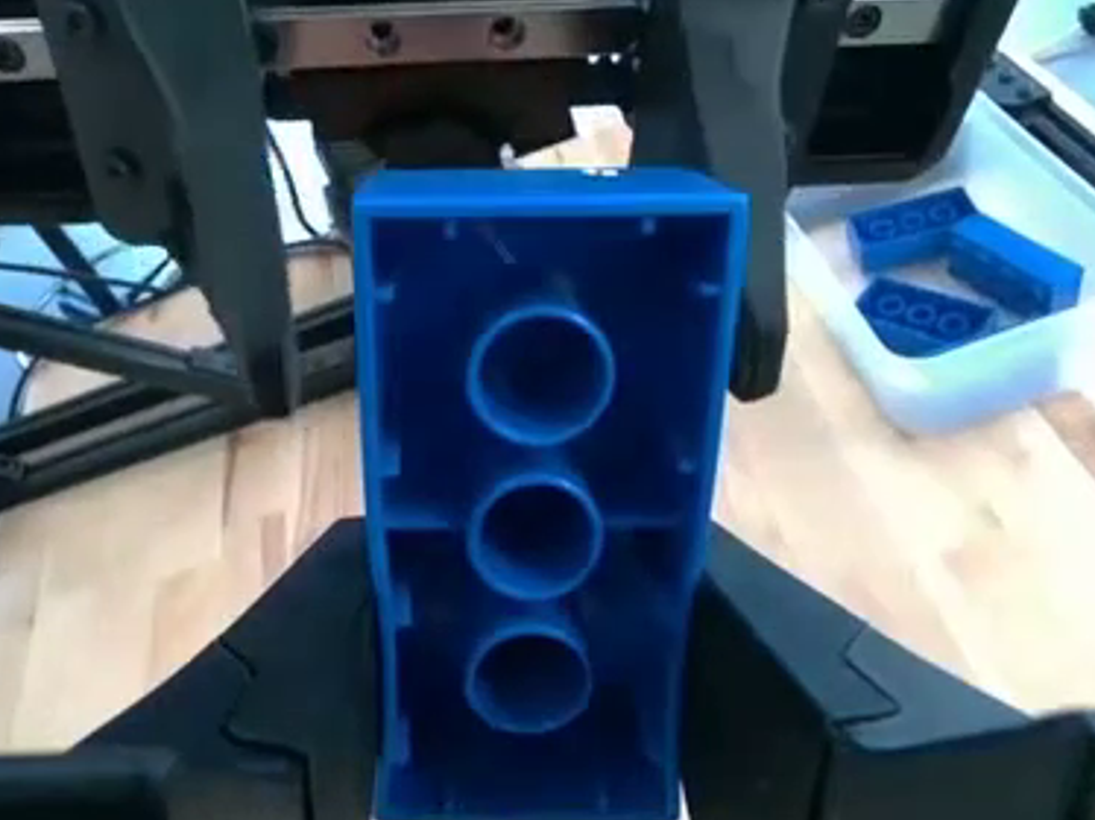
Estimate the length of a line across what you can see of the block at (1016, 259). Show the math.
True size: about 3.5 cm
Edge pixels: (996, 299), (1029, 237)
Apparent size = sqrt((1029 - 996)^2 + (299 - 237)^2) = 70 px
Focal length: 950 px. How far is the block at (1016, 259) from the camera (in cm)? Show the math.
Depth = focal length * true size / apparent size = 950 * 3.5 / 70 = 47.5 cm
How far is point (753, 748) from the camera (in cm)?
7.2
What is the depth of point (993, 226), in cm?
50.7
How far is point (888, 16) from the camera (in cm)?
16.1
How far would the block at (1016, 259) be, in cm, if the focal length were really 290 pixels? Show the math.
Depth = focal length * true size / apparent size = 290 * 3.5 / 70 = 14.5 cm
